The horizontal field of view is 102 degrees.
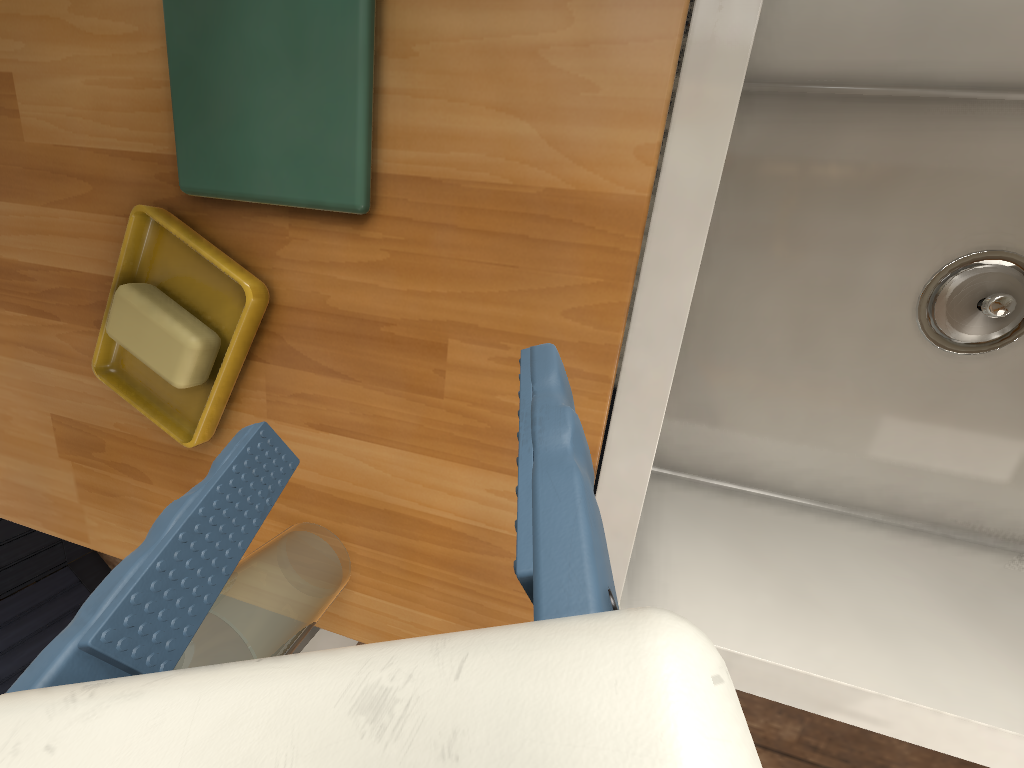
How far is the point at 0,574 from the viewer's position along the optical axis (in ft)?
5.32

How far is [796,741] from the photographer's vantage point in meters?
1.29

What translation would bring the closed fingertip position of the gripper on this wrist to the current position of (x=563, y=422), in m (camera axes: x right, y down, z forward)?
(0.006, 0.011, -0.042)

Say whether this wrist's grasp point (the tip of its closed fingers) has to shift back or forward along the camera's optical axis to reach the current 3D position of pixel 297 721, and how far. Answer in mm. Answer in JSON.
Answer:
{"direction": "back", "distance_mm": 86}

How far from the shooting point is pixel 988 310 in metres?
0.35

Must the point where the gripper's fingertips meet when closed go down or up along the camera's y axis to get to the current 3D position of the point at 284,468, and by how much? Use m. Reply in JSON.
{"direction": "down", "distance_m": 0.033}

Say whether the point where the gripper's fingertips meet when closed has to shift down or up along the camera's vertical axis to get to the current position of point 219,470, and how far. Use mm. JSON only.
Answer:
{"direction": "down", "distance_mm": 30}

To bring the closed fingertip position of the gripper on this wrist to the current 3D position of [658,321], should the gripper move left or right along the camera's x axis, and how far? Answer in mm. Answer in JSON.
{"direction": "right", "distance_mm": 72}

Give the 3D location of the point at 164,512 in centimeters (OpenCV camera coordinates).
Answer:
(-10.1, 3.7, 12.1)

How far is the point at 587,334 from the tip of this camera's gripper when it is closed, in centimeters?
10.3

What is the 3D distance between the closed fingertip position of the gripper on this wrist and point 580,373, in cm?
10.5

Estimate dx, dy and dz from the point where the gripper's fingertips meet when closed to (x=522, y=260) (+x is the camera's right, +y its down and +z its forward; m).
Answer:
(0.000, -0.066, 0.092)

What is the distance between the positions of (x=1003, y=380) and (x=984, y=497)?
0.382ft

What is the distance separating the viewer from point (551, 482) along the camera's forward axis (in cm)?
8.2

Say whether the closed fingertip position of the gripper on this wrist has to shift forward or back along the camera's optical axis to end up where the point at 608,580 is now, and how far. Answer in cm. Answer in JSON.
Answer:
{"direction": "back", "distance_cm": 6.7}

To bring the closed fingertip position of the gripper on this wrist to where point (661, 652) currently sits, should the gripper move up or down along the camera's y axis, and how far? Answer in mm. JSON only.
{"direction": "down", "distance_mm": 31}

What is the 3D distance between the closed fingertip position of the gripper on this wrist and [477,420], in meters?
0.13

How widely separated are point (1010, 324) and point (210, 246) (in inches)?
24.95

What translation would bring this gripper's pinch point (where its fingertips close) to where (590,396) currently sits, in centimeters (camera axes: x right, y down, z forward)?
(3.9, 0.9, 10.1)

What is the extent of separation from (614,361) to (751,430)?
29.5 centimetres
